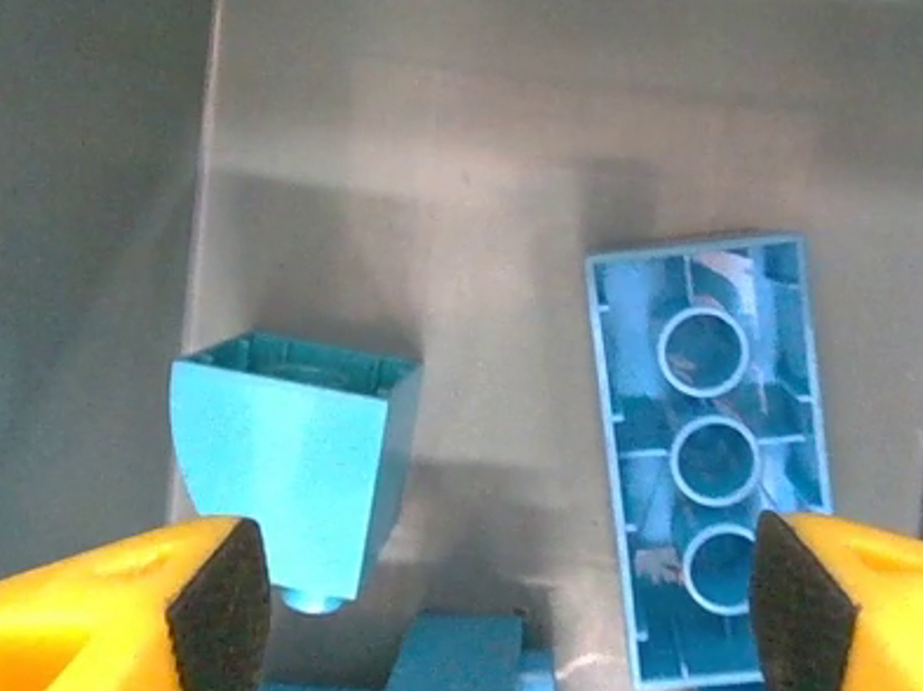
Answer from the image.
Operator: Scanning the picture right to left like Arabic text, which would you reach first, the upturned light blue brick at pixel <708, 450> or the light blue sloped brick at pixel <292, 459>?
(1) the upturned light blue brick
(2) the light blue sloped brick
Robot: 1
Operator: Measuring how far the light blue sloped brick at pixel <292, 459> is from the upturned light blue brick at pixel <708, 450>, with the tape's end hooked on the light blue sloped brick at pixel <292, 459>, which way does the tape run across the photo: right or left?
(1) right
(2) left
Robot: 1
